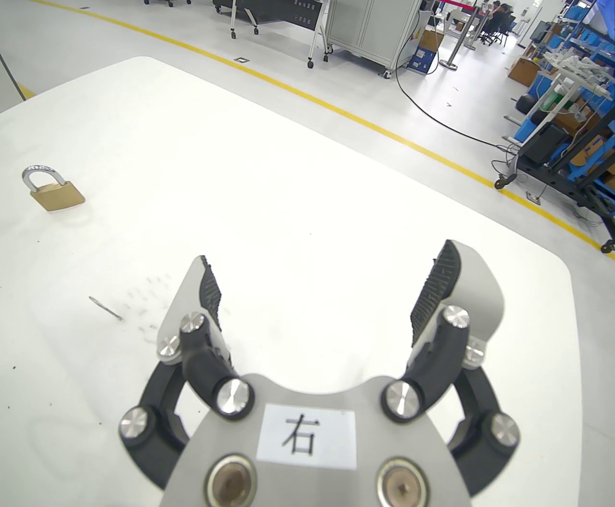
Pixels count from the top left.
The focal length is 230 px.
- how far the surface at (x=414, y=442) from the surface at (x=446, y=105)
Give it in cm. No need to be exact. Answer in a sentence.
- Going straight from the surface at (x=414, y=442) to the surface at (x=446, y=105) covers 322 centimeters.
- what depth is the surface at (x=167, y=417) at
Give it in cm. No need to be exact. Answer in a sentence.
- Measured from the camera, the surface at (x=167, y=417) is 7 centimeters away.
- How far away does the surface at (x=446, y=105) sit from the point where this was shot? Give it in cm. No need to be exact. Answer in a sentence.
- From where the picture was taken, the surface at (x=446, y=105) is about 247 centimeters away.
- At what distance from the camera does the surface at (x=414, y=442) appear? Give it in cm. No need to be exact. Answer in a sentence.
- The surface at (x=414, y=442) is at a depth of 5 centimeters.
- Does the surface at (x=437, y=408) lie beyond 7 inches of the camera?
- Yes.
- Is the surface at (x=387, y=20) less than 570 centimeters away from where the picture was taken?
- Yes.
